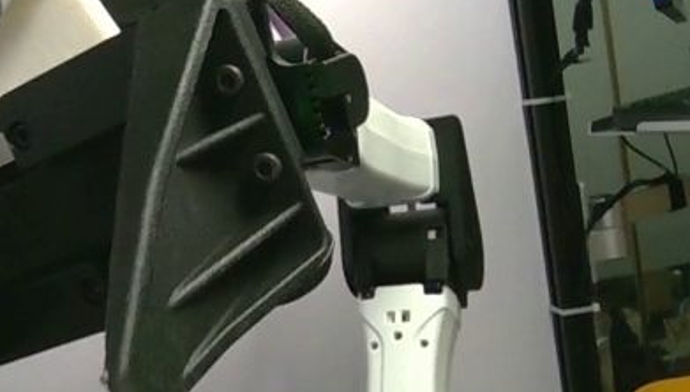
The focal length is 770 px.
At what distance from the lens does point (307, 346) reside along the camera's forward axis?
771 mm

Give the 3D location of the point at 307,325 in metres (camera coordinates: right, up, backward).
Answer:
(-0.039, -0.130, -0.769)

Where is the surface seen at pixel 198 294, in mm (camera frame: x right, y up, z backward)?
(-29, -19, -146)

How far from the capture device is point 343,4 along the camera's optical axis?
2.471 ft

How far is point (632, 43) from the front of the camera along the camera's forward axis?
2645mm

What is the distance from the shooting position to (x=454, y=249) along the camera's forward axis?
54.3cm

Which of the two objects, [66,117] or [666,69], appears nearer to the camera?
[66,117]

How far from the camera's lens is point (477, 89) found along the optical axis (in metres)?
0.78

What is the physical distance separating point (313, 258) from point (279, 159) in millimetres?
24

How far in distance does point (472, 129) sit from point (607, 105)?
2.01 meters

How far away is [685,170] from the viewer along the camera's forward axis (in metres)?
0.86

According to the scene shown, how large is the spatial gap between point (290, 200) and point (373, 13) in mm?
604

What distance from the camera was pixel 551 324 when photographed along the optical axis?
0.81m

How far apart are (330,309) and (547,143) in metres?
0.26

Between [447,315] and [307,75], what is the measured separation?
10.22 inches

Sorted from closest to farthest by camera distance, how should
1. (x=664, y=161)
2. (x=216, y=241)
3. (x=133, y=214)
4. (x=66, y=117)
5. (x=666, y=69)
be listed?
(x=133, y=214) → (x=216, y=241) → (x=66, y=117) → (x=664, y=161) → (x=666, y=69)

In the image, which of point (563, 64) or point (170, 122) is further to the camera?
point (563, 64)

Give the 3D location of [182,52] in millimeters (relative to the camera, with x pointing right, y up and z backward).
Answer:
(-35, 31, -163)

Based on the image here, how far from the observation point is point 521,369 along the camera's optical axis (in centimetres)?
81.2

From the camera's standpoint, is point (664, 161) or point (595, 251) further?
point (664, 161)

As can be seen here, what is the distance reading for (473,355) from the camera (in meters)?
0.80

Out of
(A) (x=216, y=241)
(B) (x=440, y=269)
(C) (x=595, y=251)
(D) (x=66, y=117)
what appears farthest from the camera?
(C) (x=595, y=251)
